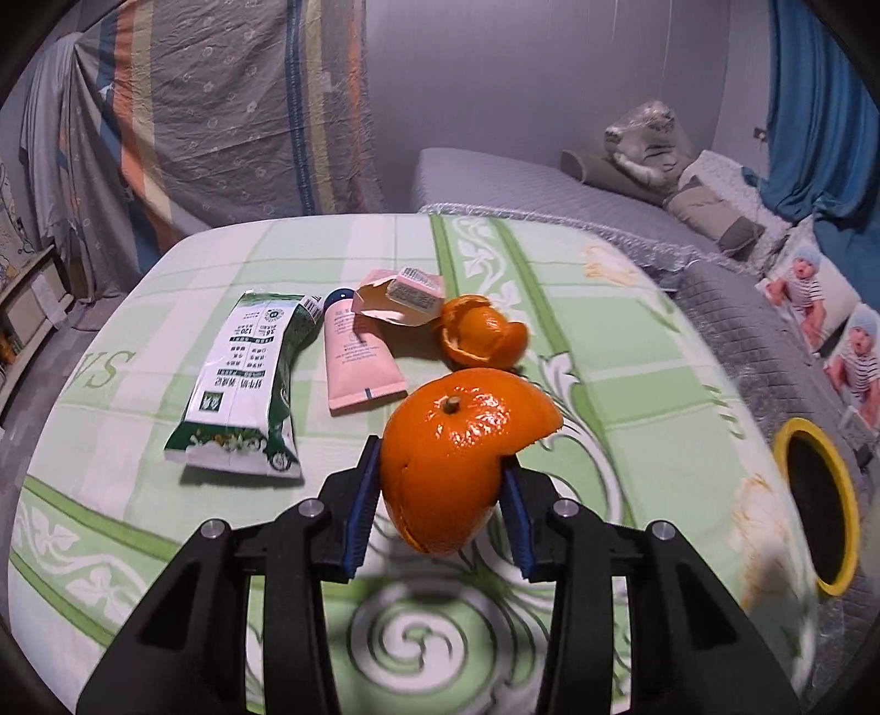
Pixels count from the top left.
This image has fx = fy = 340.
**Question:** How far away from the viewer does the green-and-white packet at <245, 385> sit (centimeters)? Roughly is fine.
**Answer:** Its depth is about 18 centimeters.

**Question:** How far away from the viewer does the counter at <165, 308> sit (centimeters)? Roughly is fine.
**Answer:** Its depth is about 27 centimeters.

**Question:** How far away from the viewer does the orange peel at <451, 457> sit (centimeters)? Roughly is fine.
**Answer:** Its depth is about 9 centimeters.

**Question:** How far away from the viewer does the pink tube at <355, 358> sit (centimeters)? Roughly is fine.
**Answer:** Its depth is about 22 centimeters.

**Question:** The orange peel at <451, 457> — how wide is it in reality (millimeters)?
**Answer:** Roughly 41 millimeters.

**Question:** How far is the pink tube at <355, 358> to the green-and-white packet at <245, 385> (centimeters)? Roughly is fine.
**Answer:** Just about 8 centimeters.

